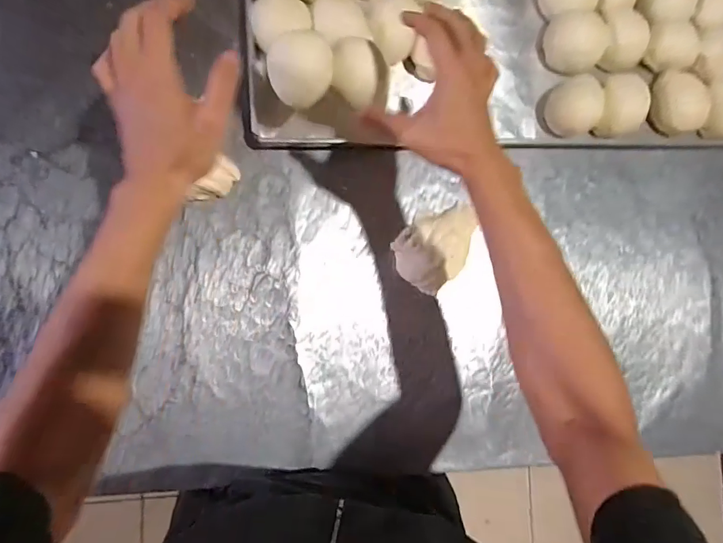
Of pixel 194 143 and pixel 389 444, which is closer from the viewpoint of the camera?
pixel 194 143

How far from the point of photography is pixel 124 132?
348 millimetres

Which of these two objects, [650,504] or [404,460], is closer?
[650,504]

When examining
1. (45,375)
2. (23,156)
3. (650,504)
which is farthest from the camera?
(23,156)

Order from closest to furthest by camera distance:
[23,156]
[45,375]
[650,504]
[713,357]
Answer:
[650,504] → [45,375] → [23,156] → [713,357]

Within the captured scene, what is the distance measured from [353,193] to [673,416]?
0.55 meters

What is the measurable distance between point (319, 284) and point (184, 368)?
0.19m

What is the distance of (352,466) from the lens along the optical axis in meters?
0.54

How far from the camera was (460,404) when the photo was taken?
0.57m

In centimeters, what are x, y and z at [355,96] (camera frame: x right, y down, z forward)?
(-0.7, -18.8, 46.6)

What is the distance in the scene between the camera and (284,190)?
55.4 cm

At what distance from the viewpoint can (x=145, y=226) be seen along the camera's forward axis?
33.7cm

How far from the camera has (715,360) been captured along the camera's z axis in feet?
2.03

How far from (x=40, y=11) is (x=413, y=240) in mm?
540

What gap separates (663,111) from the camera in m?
0.63

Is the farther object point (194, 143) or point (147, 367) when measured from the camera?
point (147, 367)

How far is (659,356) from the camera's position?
61.0cm

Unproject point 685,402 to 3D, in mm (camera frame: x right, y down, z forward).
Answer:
(459, 186, 610)

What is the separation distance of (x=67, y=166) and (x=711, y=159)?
0.89 m

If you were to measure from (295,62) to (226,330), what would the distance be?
0.32m

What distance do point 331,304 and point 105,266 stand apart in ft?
0.93

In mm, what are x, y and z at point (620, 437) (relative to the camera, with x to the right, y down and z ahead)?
(182, 116, 303)

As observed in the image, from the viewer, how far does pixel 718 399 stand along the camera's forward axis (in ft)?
2.04
